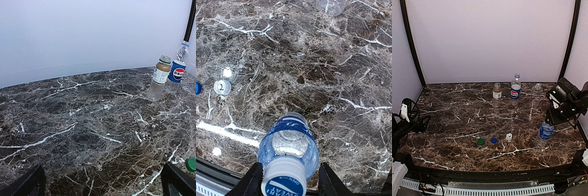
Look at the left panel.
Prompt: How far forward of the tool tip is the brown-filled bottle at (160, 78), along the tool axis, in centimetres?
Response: 36.9 cm

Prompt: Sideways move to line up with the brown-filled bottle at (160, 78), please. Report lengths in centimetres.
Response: right by 19.9 cm

